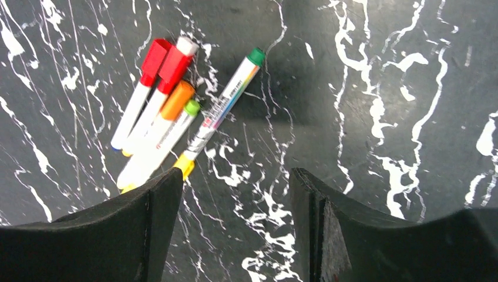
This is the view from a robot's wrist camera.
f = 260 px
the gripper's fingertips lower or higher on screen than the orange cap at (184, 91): lower
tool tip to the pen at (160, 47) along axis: 7.0 cm
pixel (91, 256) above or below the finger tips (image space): below
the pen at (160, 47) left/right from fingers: 4.8 cm to the left
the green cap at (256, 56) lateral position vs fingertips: 1.4 cm to the right
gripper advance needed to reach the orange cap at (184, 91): 6.0 cm
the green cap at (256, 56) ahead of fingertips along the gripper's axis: 6.4 cm
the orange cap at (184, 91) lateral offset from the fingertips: 3.6 cm to the left
